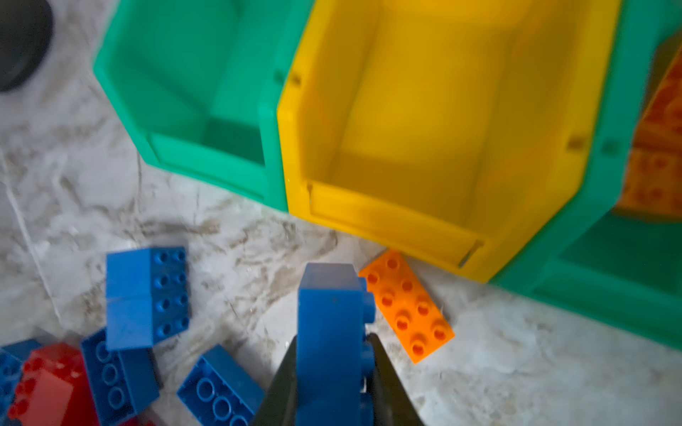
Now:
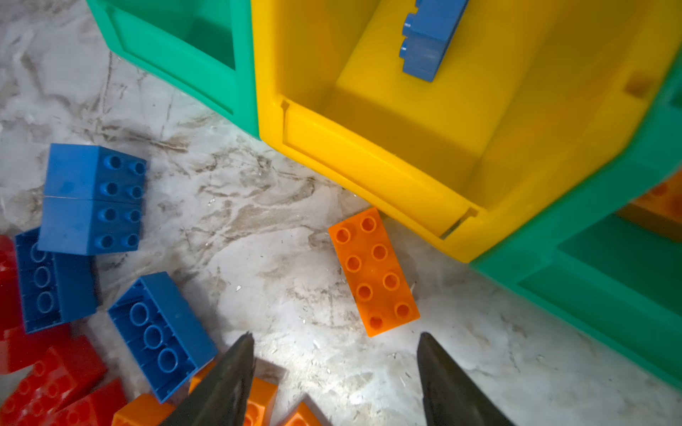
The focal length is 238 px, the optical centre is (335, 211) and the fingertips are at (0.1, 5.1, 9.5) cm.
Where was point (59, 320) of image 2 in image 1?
[131, 411]
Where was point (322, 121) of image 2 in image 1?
[343, 193]
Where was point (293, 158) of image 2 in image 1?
[319, 223]
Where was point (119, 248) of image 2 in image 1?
[174, 332]
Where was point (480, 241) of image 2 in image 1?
[492, 263]
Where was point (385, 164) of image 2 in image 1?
[400, 217]
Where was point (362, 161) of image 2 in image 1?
[380, 218]
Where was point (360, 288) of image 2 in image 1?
[397, 321]
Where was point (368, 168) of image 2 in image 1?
[386, 222]
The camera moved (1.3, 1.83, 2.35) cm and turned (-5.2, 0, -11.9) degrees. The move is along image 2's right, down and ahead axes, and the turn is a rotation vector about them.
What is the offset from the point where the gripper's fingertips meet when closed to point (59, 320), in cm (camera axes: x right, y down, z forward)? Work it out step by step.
Same point in image 1: (131, 411)
Lens distortion: small
With the camera's turn undone = (131, 411) rotated by (5.2, 0, 11.9) degrees = (111, 335)
Parallax in x = 111 - 59 = 52 px
Pixels from centre = 111 - 335 = -224 px
Depth = (focal length · move right - pixels from centre · move ahead) / parallax = (238 · 1.3 - (-224) · 2.35) / 52 = (309.4 - (-526.4)) / 52 = 835.8 / 52 = 16.1 cm
Right of the camera ≈ -18.8 cm
Down from the camera ≈ 6.9 cm
Offset = (right, down, depth) - fingertips = (-18.8, 6.9, 16.1) - (0.1, 5.1, 9.5) = (-18.9, 1.8, 6.6) cm
If I closed now, would that point be between the fingertips? no
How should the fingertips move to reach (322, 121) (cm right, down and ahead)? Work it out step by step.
Same point in image 1: (343, 193)
Lens distortion: small
With the camera's turn undone = (343, 193) rotated by (5.2, 0, 11.9) degrees = (349, 173)
Parallax in y = 173 - 121 = 52 px
Pixels from centre = 173 - 211 = -38 px
Depth = (focal length · move down - pixels from centre · move ahead) / parallax = (238 · 1.83 - (-38) · 2.35) / 52 = (435.54 - (-89.3)) / 52 = 524.84 / 52 = 10.1 cm
Right of the camera ≈ -0.6 cm
Down from the camera ≈ -3.6 cm
Offset = (right, down, depth) - fingertips = (-0.6, -3.6, 10.1) - (0.1, 5.1, 9.5) = (-0.7, -8.7, 0.6) cm
If I closed now, would that point be between the fingertips? no
